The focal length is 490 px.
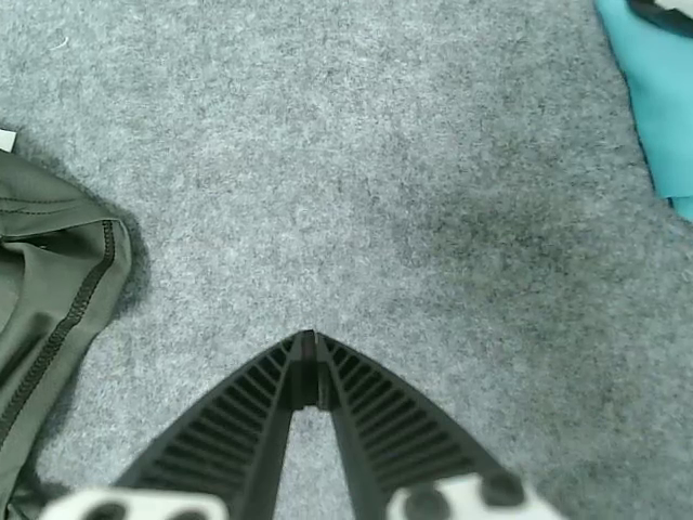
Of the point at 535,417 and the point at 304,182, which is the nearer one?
the point at 535,417

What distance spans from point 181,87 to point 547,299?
21.4cm

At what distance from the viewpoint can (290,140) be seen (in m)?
0.25

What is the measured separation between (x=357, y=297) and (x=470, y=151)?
0.09m

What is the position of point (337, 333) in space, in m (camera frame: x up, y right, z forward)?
(-0.035, -0.004, 0.237)

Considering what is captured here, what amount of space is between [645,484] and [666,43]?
0.20 meters

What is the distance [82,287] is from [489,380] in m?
0.19

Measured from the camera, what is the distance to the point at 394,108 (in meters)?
0.25

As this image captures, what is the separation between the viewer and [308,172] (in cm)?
24.7

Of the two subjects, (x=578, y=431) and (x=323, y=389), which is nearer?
(x=323, y=389)

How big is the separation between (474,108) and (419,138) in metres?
0.03

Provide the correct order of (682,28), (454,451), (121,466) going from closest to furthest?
(454,451), (682,28), (121,466)

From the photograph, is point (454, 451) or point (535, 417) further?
point (535, 417)

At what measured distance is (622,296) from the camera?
225mm

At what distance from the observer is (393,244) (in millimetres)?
238

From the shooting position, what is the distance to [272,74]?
256 mm

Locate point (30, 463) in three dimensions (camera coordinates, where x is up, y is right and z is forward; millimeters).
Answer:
(-101, -157, 245)

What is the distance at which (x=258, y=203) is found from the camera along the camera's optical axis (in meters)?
0.25

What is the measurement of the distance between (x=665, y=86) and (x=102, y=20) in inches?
11.27

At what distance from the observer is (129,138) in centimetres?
25.7

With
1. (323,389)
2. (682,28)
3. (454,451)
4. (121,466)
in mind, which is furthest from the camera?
(121,466)

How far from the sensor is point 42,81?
0.887 ft

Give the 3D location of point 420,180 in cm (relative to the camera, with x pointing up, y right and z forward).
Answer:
(3.9, 3.7, 24.0)
